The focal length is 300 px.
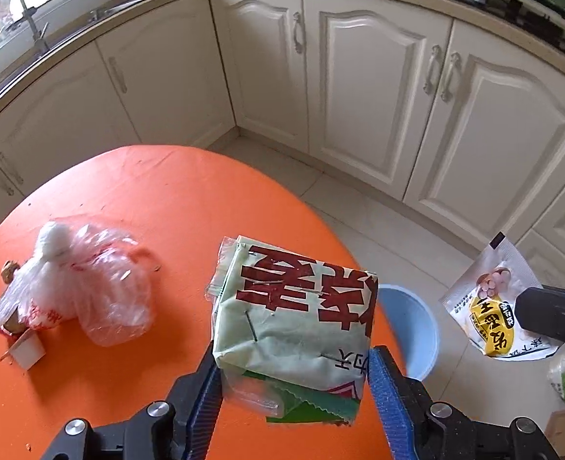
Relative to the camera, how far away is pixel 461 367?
2.560ft

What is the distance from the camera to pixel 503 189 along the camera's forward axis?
0.706 metres

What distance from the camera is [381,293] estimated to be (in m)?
0.752

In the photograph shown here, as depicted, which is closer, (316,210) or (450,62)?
(450,62)

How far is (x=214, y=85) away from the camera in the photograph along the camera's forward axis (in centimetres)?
117.5

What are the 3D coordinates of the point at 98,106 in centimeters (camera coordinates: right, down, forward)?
(-61.2, -43.5, 82.3)

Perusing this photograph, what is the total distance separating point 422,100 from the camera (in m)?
0.725

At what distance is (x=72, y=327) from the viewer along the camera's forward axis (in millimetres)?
213

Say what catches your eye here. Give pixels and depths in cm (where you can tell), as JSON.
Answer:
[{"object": "orange table", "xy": [110, 388], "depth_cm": 18.3}, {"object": "pouch", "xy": [492, 303]}, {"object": "pale green packet", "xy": [292, 318], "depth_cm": 10.1}, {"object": "crumpled plastic bag", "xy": [78, 284], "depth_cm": 19.6}, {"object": "small white cup", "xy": [27, 350]}]

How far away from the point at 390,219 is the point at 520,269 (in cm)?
105.6

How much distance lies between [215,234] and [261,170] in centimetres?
110.4

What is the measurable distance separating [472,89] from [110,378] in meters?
0.862

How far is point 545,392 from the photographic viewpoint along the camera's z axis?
66.0 centimetres

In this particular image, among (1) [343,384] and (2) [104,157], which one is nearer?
(1) [343,384]

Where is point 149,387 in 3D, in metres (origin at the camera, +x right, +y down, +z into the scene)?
(-0.098, 0.108, 0.182)

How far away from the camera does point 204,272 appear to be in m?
0.231

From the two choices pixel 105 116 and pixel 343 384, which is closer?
pixel 343 384

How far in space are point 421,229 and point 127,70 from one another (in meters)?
1.209
